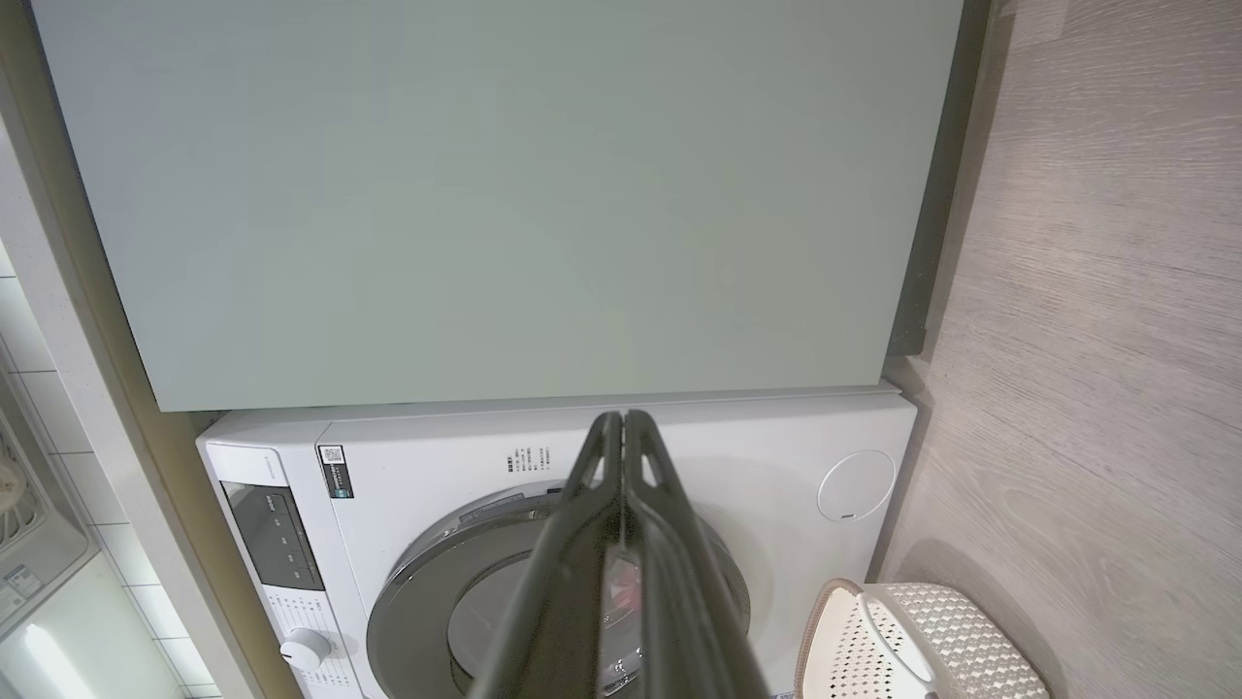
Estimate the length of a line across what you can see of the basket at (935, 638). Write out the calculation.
Actual size ~ 24.4 cm
Endpoints: (803, 638), (1007, 638)
Apparent size = 1007 - 803 = 204 px
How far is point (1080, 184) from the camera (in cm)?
43.1
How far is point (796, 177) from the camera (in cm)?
48.6
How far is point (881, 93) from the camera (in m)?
0.47
